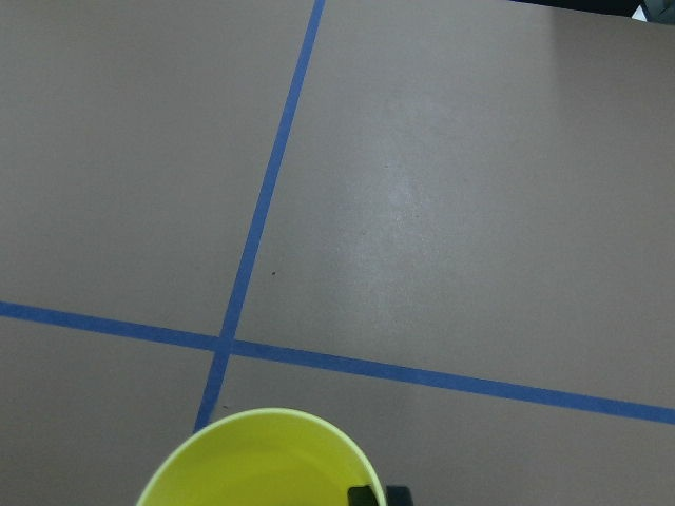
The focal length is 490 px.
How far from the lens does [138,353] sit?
317mm

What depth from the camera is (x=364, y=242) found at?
363 millimetres

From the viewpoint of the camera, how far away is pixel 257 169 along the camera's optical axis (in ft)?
1.27

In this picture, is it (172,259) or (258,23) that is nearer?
(172,259)

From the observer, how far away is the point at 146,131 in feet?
1.30

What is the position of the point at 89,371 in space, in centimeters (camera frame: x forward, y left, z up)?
(31.0, 15.9, -7.7)

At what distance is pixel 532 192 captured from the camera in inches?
15.43

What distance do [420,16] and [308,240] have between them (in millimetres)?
272

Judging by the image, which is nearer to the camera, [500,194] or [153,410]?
[153,410]

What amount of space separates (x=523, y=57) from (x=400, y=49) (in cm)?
11.8

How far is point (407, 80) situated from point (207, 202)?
21.2cm

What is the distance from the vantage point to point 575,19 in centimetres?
48.9

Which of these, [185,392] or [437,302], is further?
[437,302]

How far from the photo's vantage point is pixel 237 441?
0.18 metres

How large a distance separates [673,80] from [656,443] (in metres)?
0.34

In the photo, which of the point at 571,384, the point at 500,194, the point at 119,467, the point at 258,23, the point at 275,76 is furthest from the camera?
the point at 258,23

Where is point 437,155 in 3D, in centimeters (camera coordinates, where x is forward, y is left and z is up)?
(40.3, -8.2, 7.9)

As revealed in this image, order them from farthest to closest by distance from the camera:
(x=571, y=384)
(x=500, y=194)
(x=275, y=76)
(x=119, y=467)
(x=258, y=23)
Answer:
(x=258, y=23) → (x=275, y=76) → (x=500, y=194) → (x=571, y=384) → (x=119, y=467)

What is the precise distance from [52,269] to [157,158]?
0.371 feet

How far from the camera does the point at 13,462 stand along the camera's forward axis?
0.933 feet

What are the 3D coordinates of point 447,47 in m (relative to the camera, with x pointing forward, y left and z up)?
(0.460, -0.104, 0.193)

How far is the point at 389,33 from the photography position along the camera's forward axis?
18.30 inches

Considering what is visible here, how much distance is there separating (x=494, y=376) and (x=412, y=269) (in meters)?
0.09
